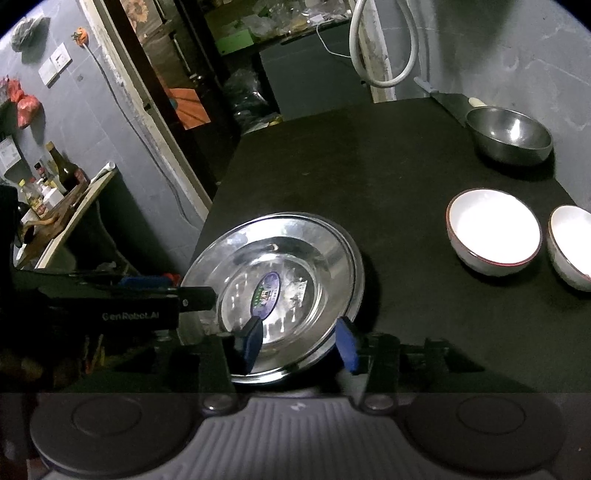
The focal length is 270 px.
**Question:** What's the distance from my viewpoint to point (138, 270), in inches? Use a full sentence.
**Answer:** In camera coordinates, point (138, 270) has a depth of 45.5 in.

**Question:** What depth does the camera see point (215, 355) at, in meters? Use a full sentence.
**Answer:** Point (215, 355) lies at roughly 0.078 m from the camera.

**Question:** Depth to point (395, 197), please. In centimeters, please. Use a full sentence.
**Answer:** The camera sees point (395, 197) at a depth of 28.7 cm.

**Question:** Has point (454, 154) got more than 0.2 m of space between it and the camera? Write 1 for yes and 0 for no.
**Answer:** 1

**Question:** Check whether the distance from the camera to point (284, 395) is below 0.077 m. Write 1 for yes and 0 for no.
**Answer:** 0

